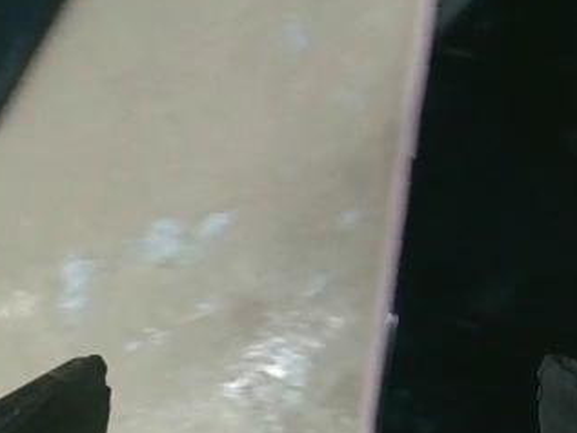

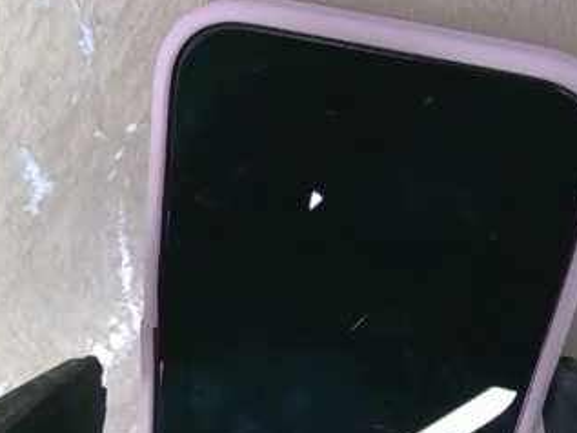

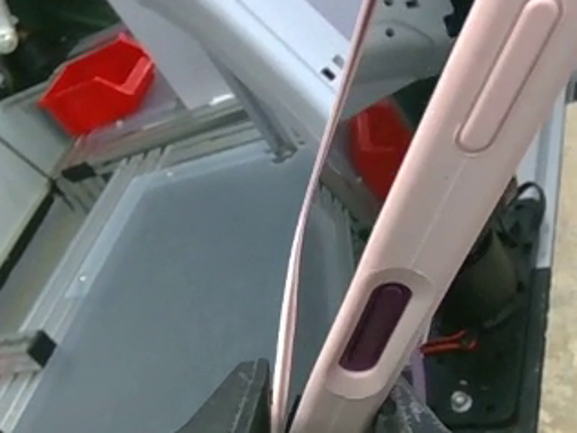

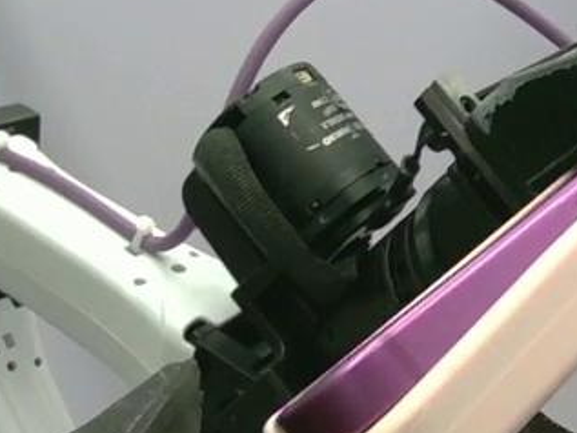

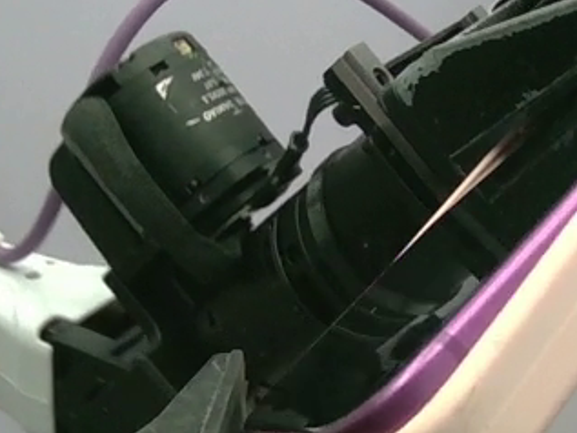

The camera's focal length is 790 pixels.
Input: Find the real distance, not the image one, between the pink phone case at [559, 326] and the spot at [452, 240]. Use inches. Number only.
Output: 3.5
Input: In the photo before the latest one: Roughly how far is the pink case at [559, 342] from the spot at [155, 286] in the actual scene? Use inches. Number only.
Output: 10.2
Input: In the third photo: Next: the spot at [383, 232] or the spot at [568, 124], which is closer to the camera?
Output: spot at [383, 232]
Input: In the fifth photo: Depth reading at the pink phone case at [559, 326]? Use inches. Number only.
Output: 3.2
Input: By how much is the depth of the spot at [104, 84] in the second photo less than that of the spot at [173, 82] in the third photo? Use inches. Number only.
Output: 40.2
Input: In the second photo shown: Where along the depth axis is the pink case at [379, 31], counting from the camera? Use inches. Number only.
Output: 4.9
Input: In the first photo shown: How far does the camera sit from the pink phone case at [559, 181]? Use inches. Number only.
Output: 7.6
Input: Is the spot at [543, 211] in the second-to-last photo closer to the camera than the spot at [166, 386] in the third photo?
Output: Yep
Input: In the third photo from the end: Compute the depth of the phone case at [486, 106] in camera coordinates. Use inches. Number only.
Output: 3.1
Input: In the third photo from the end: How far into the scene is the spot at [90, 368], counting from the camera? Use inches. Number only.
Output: 29.6
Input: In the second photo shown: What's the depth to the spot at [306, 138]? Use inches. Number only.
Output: 5.2
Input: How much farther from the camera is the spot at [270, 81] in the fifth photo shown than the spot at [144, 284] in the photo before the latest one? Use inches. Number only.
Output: 13.0
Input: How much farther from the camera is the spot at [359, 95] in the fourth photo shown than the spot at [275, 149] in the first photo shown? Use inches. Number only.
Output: 17.9
